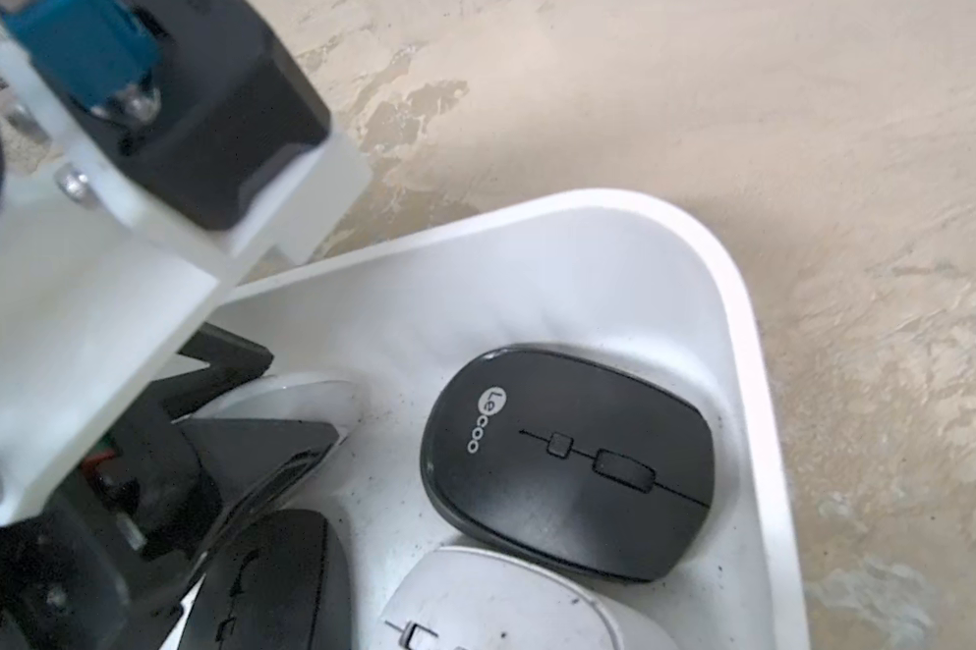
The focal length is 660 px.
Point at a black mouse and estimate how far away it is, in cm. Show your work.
Location: (568, 462)
Edges: (433, 413), (707, 513)
Size in the image = √((707 − 433)² + (513 − 413)²) = 292 px
Real size ≈ 9.1 cm
Depth = focal length × real size / size in the image = 660 × 9.1 / 292 = 20.6 cm
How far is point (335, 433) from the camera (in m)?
0.237
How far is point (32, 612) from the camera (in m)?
0.147
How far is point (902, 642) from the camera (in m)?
0.167
